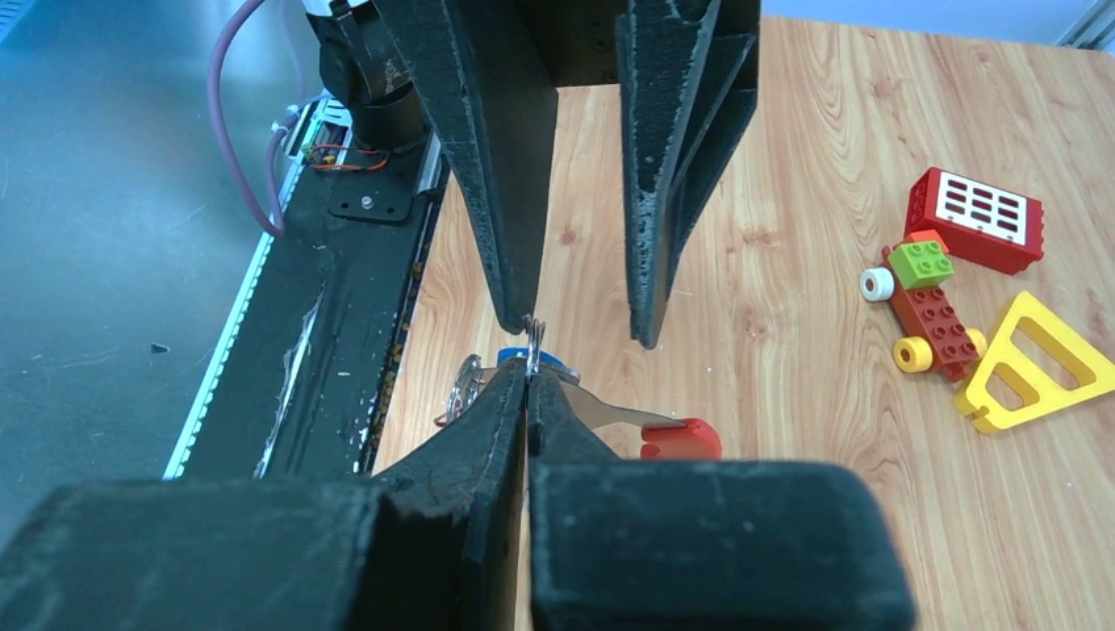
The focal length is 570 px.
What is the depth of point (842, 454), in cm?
41.2
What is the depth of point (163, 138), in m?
0.521
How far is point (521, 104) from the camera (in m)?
0.147
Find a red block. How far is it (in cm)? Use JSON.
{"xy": [985, 217], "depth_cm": 48.1}
